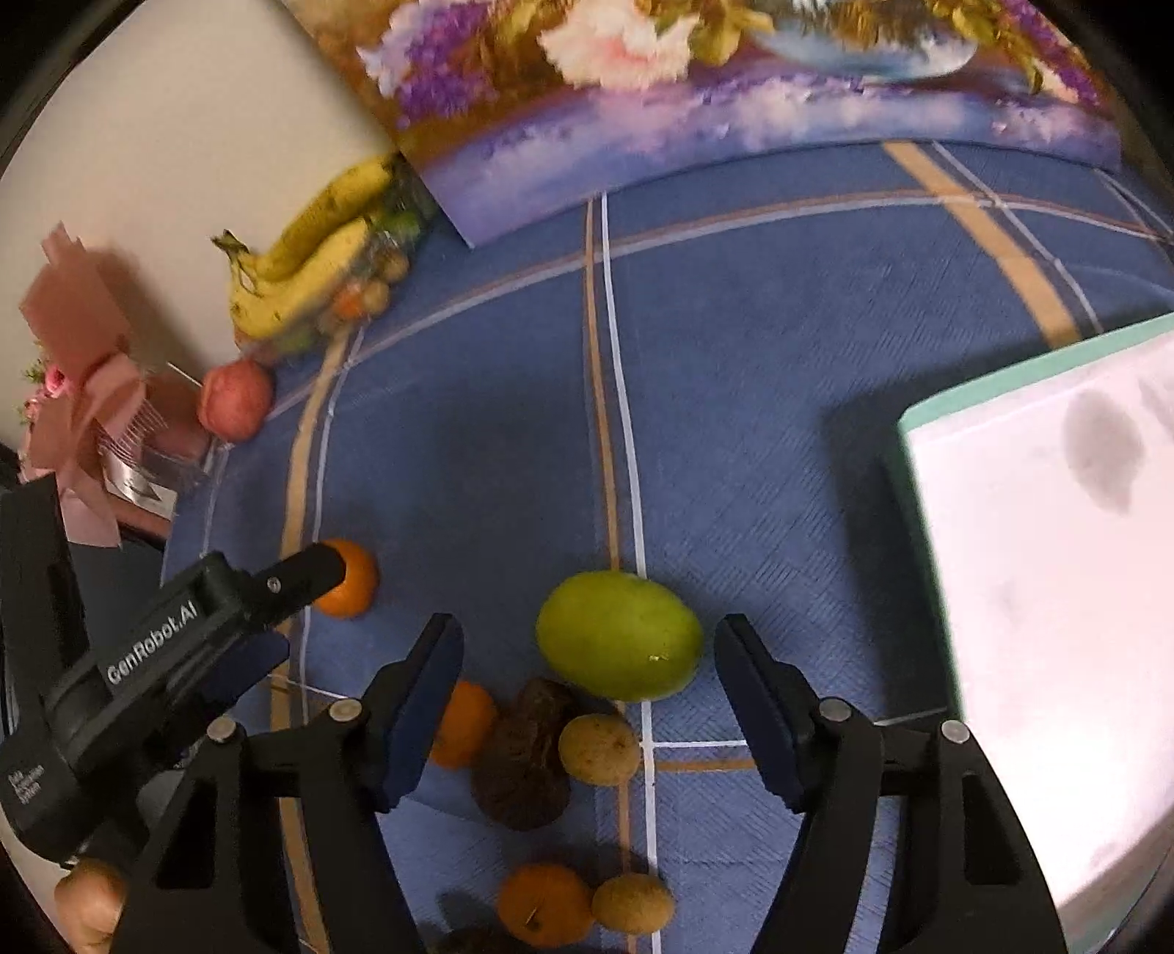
<question>How wide is the green fruit near (613, 630) where the fingers would close on it? Roughly is fine.</question>
<answer>Close to 49 millimetres.</answer>
<question>please estimate depth for the green fruit near (613, 630)
Roughly is fine.</question>
<answer>Roughly 121 millimetres.</answer>
